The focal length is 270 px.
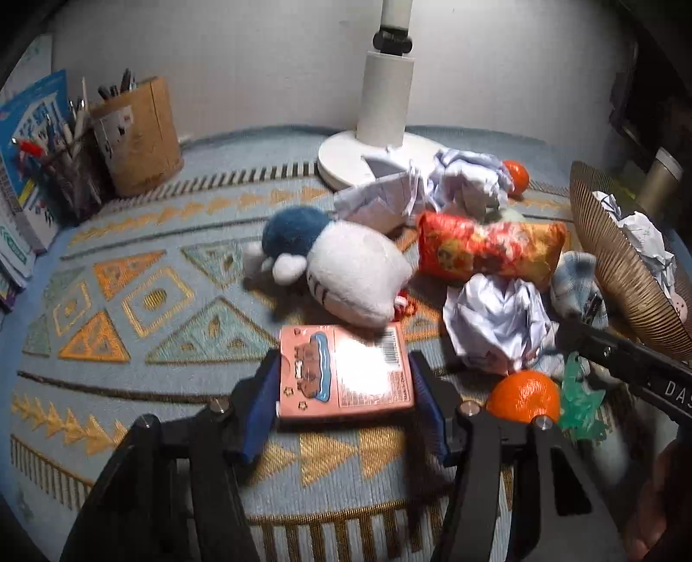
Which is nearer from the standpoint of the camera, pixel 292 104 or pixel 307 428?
pixel 307 428

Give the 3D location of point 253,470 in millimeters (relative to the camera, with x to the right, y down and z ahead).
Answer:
(-39, 80, 92)

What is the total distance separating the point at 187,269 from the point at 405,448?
0.167 m

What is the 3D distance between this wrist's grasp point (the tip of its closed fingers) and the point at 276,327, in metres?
0.038

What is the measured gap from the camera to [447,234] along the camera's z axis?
0.124 m

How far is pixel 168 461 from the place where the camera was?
0.058m

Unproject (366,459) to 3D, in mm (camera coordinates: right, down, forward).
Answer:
(10, 75, 99)

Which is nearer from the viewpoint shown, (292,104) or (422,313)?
(422,313)

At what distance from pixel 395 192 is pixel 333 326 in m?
0.086

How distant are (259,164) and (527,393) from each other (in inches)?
11.20

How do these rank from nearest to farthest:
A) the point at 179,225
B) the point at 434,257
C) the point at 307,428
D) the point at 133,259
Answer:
1. the point at 307,428
2. the point at 434,257
3. the point at 133,259
4. the point at 179,225

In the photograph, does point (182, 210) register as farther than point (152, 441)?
Yes

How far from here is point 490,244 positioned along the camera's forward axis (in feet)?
0.377

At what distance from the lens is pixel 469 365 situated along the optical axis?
0.391 feet

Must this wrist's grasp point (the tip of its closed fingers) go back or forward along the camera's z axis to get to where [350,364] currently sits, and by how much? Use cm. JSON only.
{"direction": "back", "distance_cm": 2.5}

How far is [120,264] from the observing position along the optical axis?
0.158 metres

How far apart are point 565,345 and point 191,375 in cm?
21.6

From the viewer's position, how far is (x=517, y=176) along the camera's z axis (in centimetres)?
21.8

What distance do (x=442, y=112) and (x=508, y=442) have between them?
36.7 cm

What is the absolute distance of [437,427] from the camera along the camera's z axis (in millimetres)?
72

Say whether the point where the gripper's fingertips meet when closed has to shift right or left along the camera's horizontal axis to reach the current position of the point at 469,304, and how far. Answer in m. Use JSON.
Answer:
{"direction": "right", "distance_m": 0.060}

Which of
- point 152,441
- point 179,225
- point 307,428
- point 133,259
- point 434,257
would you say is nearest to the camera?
point 152,441

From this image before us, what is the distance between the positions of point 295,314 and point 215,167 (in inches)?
8.21

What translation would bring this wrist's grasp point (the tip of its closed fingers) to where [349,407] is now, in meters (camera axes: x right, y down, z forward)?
(0.003, 0.011, -0.035)

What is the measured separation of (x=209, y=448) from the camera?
56 mm

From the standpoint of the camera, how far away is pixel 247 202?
7.99 inches

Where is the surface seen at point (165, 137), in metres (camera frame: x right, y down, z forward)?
(-0.187, -0.159, 0.199)
